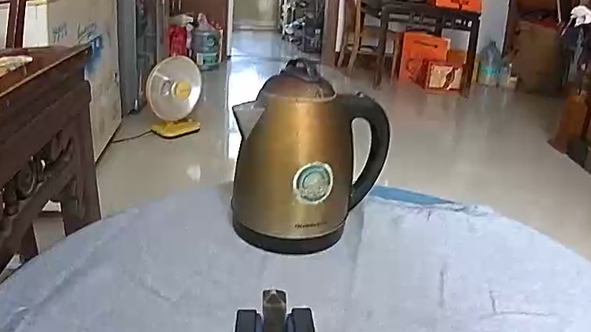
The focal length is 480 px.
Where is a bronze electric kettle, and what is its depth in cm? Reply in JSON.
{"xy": [294, 193], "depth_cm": 58.4}
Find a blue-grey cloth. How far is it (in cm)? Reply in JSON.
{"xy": [469, 321], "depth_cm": 50.9}
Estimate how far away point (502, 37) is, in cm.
441.0
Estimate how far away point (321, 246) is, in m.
0.623
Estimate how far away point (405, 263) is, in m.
0.612
